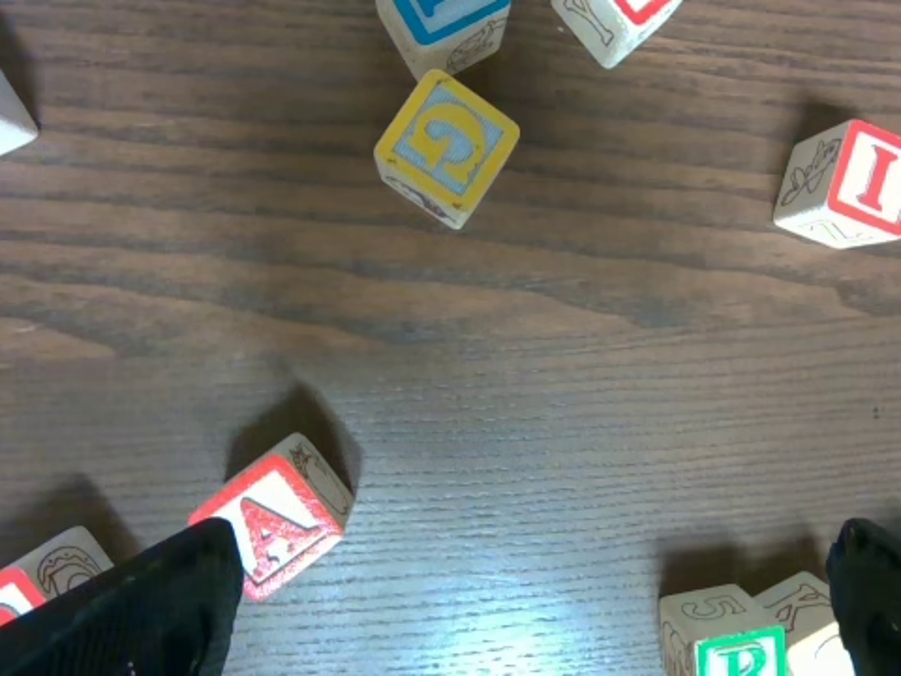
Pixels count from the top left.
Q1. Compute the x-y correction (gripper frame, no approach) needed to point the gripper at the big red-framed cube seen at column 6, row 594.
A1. 0.130 meters to the left, 0.052 meters down

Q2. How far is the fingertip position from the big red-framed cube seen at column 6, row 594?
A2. 0.145 meters

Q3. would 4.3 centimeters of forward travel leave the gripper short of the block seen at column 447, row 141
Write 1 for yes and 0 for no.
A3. 1

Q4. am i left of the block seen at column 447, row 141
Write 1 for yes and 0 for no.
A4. 0

